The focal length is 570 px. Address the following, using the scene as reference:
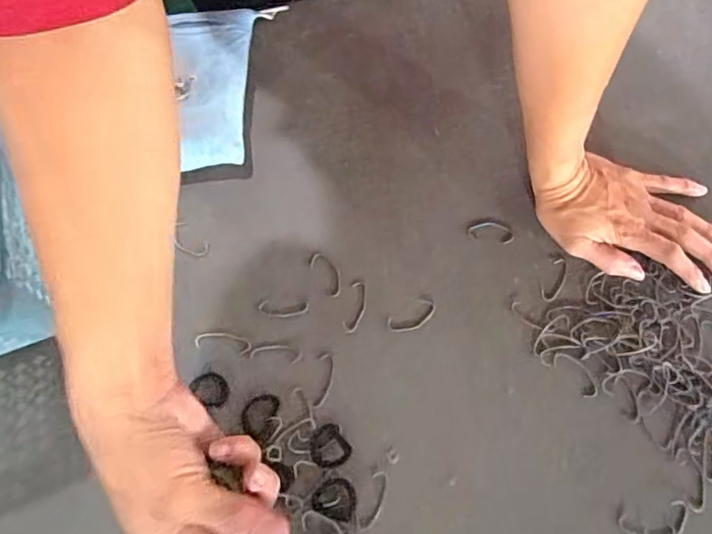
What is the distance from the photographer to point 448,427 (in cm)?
41.1

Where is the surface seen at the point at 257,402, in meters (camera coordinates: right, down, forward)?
(-0.065, 0.093, 0.443)

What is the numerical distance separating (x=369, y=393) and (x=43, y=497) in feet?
0.731

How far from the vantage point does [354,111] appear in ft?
1.684

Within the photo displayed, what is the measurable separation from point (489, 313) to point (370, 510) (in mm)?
152

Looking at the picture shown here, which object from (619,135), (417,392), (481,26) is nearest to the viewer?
(417,392)

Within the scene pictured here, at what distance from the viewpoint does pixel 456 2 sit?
527mm

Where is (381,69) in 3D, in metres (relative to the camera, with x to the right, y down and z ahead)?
(0.024, -0.187, 0.522)

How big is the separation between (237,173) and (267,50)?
0.432ft

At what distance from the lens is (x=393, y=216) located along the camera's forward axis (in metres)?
0.466

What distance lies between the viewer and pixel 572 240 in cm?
40.7

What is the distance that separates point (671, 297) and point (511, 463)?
0.168 m

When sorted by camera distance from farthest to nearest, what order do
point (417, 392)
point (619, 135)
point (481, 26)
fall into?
point (481, 26) → point (619, 135) → point (417, 392)

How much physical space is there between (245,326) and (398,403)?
13.0 cm

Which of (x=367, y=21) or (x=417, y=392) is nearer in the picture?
(x=417, y=392)

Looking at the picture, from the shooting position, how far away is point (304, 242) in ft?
1.557

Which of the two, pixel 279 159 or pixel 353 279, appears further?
pixel 279 159

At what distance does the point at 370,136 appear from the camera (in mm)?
500

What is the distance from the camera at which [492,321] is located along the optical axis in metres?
0.424

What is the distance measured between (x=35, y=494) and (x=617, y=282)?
0.428 meters

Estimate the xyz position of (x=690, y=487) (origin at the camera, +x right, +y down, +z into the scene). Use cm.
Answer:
(22.3, 14.7, 36.5)

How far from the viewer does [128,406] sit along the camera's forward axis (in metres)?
0.329

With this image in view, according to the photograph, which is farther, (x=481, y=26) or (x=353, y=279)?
(x=481, y=26)
